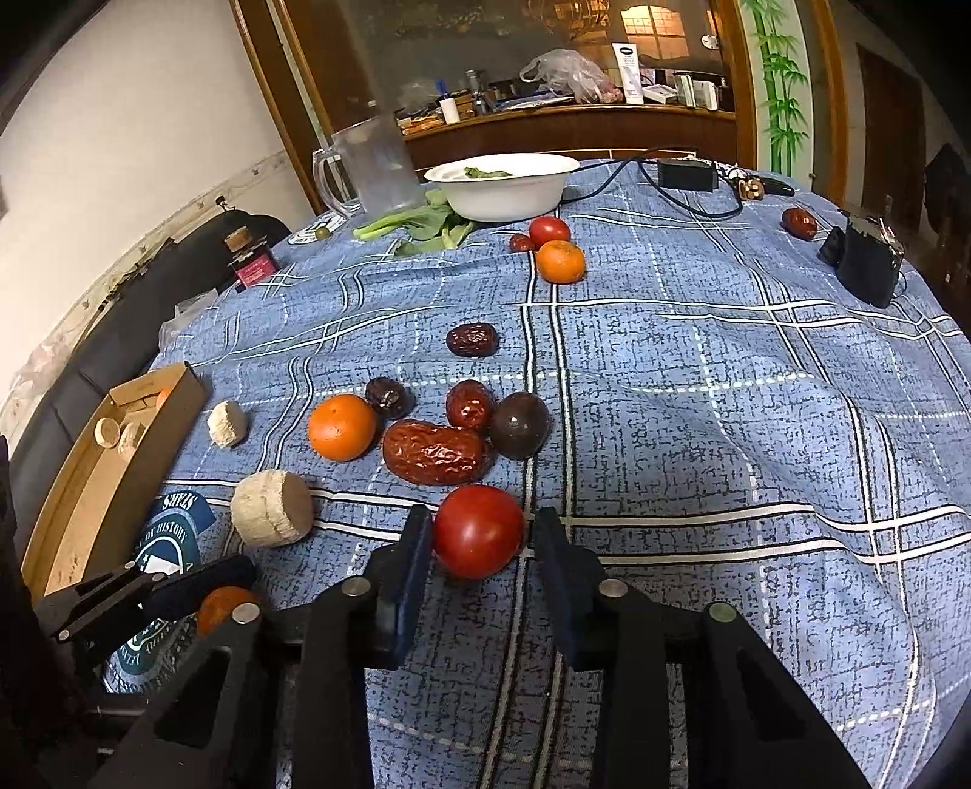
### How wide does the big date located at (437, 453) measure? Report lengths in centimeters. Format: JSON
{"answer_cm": 2.4}

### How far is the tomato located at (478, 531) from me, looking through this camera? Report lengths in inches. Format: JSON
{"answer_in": 4.3}

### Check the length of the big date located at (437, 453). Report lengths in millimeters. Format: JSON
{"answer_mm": 44}

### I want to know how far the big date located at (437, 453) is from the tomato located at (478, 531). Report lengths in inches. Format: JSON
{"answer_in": 1.6}

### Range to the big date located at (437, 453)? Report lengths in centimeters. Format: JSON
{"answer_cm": 14.0}

